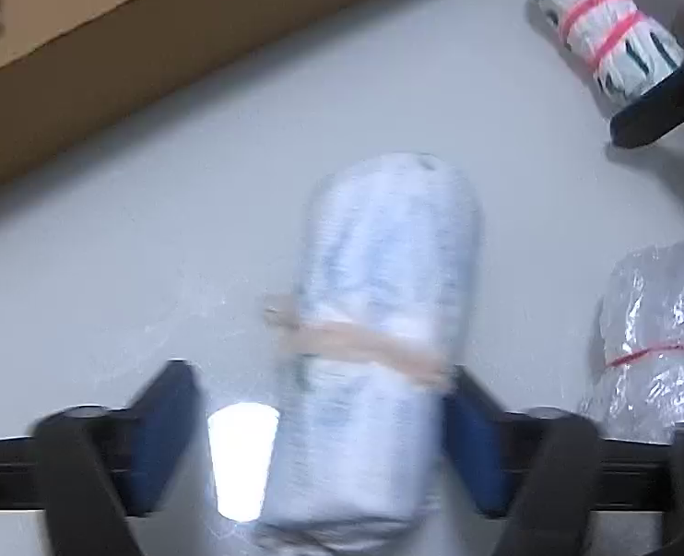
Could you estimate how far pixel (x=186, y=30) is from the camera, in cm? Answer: Roughly 18.1 cm
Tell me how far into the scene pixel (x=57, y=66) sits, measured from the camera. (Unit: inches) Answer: Roughly 6.4 in
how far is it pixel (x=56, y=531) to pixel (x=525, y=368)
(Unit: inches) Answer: Roughly 5.1 in
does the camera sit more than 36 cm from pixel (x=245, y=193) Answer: No
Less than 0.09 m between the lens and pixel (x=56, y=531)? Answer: Yes
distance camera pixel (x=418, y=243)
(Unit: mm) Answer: Roughly 139 mm
